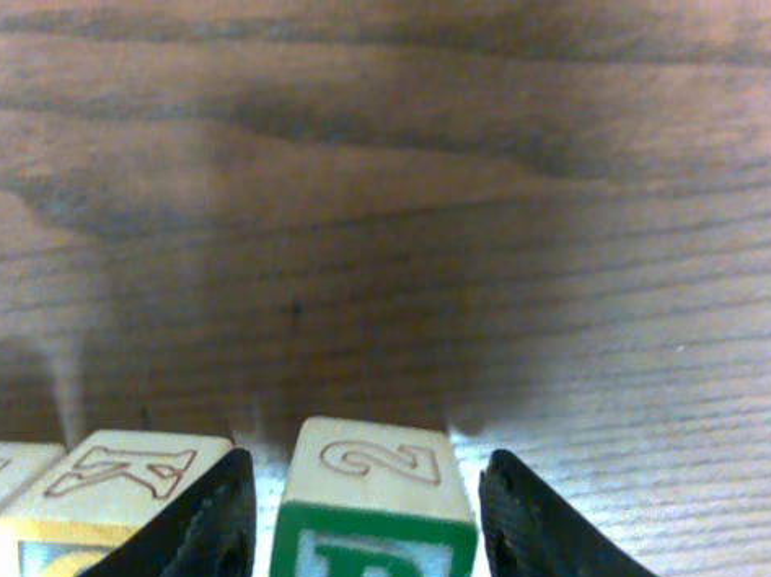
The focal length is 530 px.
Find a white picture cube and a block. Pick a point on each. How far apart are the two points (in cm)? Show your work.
White picture cube: at (101, 494), depth ≈ 8.9 cm
Block: at (377, 520), depth ≈ 7.8 cm
Difference in the image plane ≈ 4.6 cm
Depth difference = 8.9 - 7.8 = 1.1 cm
Straight-line distance = sqrt(difference in the image plane^2 + depth difference^2) = sqrt(4.6^2 + 1.1^2) = 4.7 cm
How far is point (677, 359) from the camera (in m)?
0.103
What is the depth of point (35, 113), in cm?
9.6
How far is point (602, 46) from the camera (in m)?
0.093
